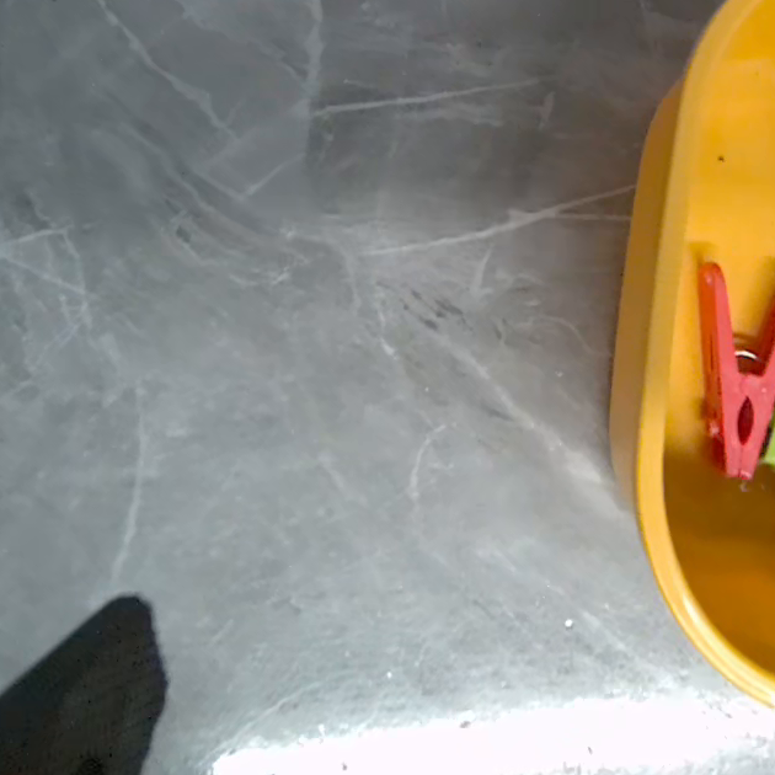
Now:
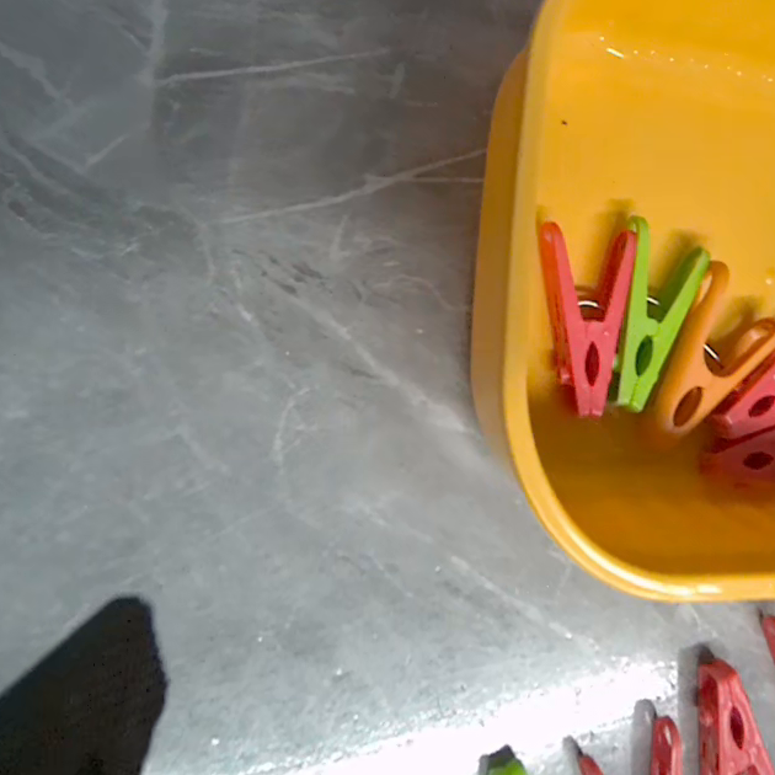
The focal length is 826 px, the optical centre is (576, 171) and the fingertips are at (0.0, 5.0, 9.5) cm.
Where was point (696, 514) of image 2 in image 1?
out of view
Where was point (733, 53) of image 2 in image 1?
out of view
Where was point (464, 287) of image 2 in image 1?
[606, 331]
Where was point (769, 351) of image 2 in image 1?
out of view
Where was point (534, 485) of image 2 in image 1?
[659, 553]
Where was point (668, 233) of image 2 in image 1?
out of view
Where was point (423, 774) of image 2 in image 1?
out of view
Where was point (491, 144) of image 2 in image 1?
[640, 180]
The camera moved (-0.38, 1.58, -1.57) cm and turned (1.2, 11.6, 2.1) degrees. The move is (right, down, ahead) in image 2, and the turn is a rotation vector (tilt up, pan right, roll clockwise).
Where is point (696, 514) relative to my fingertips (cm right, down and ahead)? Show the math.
Match in image 1: out of view, so can't triangulate
Depth ≈ 24.6 cm
Right of the camera ≈ 3.6 cm
Down from the camera ≈ 9.6 cm
Offset = (right, down, depth) - fingertips = (3.6, 9.6, 24.6) - (0.0, 5.0, 9.5) = (3.6, 4.6, 15.1) cm
Between the fingers? no
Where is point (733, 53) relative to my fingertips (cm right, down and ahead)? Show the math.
Match in image 1: out of view, so can't triangulate
Depth ≈ 28.7 cm
Right of the camera ≈ 5.5 cm
Down from the camera ≈ -3.8 cm
Offset = (right, down, depth) - fingertips = (5.5, -3.8, 28.7) - (0.0, 5.0, 9.5) = (5.5, -8.8, 19.2) cm
Between the fingers? no
